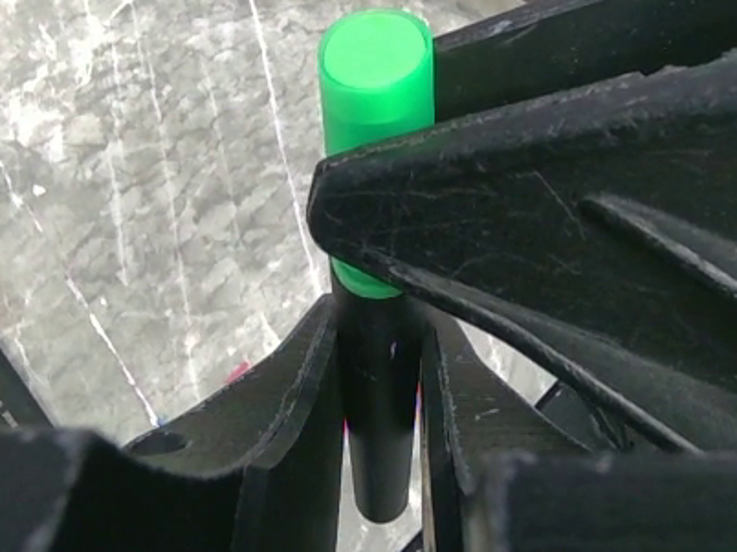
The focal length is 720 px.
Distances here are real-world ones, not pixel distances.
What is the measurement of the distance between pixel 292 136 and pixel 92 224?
13.7cm

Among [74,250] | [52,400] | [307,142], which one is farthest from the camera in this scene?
[307,142]

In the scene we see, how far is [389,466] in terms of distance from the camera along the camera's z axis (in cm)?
15.1

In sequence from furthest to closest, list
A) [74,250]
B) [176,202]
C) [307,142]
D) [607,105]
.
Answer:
[307,142] → [176,202] → [74,250] → [607,105]

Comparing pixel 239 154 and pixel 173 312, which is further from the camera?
pixel 239 154

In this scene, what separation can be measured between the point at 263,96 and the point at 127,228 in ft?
0.414

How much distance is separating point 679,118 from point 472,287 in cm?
3.4

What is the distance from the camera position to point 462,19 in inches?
22.84

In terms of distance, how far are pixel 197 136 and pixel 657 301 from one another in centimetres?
35.7

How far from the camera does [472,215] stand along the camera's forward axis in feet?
0.275

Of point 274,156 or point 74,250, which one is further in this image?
point 274,156

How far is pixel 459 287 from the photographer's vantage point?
0.092 meters

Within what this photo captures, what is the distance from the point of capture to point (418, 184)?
83 mm

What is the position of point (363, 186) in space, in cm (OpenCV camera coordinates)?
(0.0, -1.1, 8.7)

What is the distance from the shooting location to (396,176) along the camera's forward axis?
8.4 cm

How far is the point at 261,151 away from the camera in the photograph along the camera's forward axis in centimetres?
42.7

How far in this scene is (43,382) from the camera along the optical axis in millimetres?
325

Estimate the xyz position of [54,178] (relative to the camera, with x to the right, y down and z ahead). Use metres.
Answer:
(-0.152, -0.047, 0.354)

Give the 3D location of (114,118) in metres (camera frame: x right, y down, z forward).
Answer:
(-0.133, -0.083, 0.381)

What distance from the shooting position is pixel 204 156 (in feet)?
1.326

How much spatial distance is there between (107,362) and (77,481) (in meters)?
0.325

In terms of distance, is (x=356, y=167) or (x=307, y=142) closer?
(x=356, y=167)

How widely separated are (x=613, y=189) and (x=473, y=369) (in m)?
0.038
